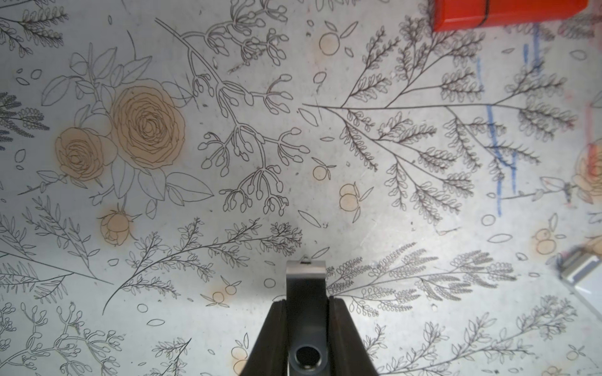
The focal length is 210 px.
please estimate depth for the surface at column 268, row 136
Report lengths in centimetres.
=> Its depth is about 10.3 cm.
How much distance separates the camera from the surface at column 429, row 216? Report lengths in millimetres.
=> Around 104 mm.
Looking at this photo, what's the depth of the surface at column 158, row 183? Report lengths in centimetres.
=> It's roughly 11.0 cm from the lens.
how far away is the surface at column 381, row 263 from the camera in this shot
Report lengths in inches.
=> Maybe 4.3 in.
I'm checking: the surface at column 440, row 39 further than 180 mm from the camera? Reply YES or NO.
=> NO
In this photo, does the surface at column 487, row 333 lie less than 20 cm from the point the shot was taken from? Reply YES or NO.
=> YES
